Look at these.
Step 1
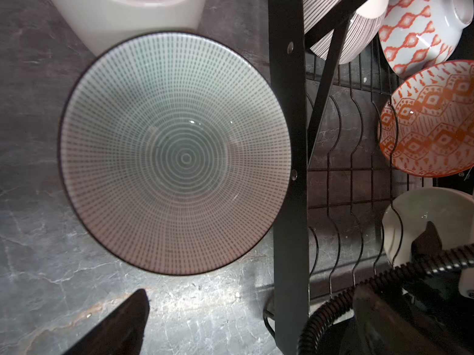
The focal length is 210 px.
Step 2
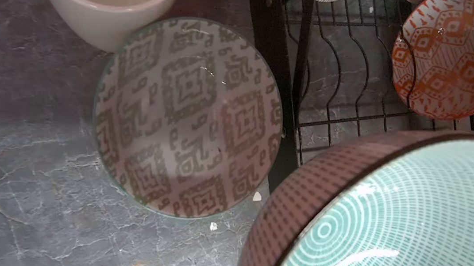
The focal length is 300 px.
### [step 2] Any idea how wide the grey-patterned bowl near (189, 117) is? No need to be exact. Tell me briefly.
Around 12 cm, I'd say.

